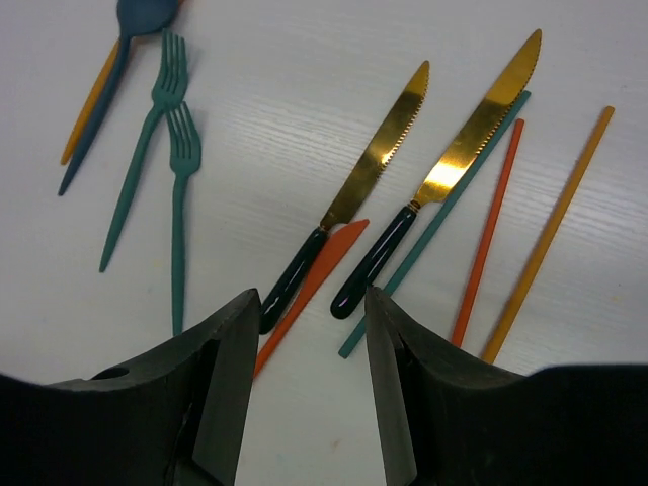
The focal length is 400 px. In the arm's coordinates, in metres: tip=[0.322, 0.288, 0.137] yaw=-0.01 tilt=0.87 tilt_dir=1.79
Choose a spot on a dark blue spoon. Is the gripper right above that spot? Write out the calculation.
Dark blue spoon: pixel (143, 17)
Where the gripper would land: (360, 271)
Offset right in the image ≈ -0.135 m
Offset up in the image ≈ 0.163 m
Image right, in the arm's axes = (cos(yaw), sin(yaw)) = (cos(-0.01), sin(-0.01)) = (1.000, -0.010)
Image up, in the arm's axes = (-sin(yaw), cos(yaw)) = (0.010, 1.000)
Move = offset right · image right + offset up · image up = -0.135 · (1.000, -0.010) + 0.163 · (0.010, 1.000) = (-0.133, 0.164) m
Goal = tip + move = (0.322, 0.288) + (-0.133, 0.164) = (0.189, 0.452) m
Distance to move = √((-0.133)² + 0.164²) = 0.211 m
Lined up (within 0.02 m)? 0.211 ≥ 0.02, so no
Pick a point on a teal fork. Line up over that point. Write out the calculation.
Teal fork: pixel (172, 83)
Where the gripper would land: (360, 271)
Offset right in the image ≈ -0.122 m
Offset up in the image ≈ 0.124 m
Image right, in the arm's axes = (cos(yaw), sin(yaw)) = (cos(-0.01), sin(-0.01)) = (1.000, -0.010)
Image up, in the arm's axes = (-sin(yaw), cos(yaw)) = (0.010, 1.000)
Move = offset right · image right + offset up · image up = -0.122 · (1.000, -0.010) + 0.124 · (0.010, 1.000) = (-0.121, 0.125) m
Goal = tip + move = (0.322, 0.288) + (-0.121, 0.125) = (0.201, 0.413) m
Distance to move = √((-0.121)² + 0.125²) = 0.174 m
Lined up before the move (within 0.02 m)? 0.174 ≥ 0.02, so no
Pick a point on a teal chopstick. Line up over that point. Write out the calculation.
Teal chopstick: pixel (397, 278)
Where the gripper would land: (360, 271)
Offset right in the image ≈ 0.022 m
Offset up in the image ≈ -0.005 m
Image right, in the arm's axes = (cos(yaw), sin(yaw)) = (cos(-0.01), sin(-0.01)) = (1.000, -0.010)
Image up, in the arm's axes = (-sin(yaw), cos(yaw)) = (0.010, 1.000)
Move = offset right · image right + offset up · image up = 0.022 · (1.000, -0.010) + (-0.005) · (0.010, 1.000) = (0.022, -0.005) m
Goal = tip + move = (0.322, 0.288) + (0.022, -0.005) = (0.344, 0.283) m
Distance to move = √(0.022² + (-0.005)²) = 0.023 m
Lined up before the move (within 0.02 m)? 0.023 ≥ 0.02, so no
